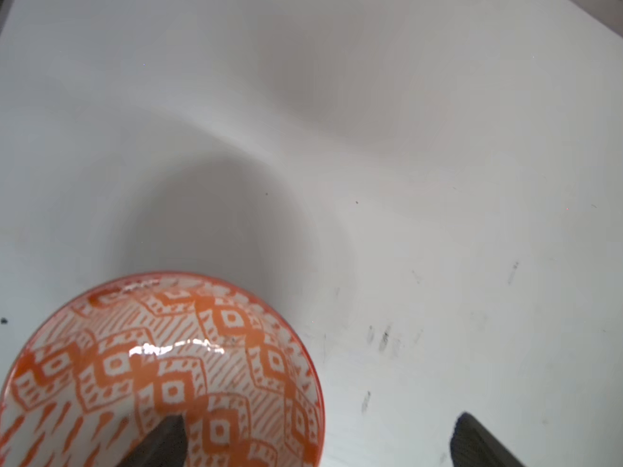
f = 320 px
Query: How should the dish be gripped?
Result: Gently, by its rim
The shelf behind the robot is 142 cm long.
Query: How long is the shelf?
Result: The shelf is 142 cm long.
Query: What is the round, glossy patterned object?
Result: A bowl
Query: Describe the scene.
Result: A shiny orange and white patterned bowl sits on a pale, scuffed surface at the lower left. Two dark gripper tips show at the bottom edge, and the rest of the surface is mostly empty.
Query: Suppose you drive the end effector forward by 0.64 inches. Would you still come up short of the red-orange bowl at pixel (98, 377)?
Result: yes
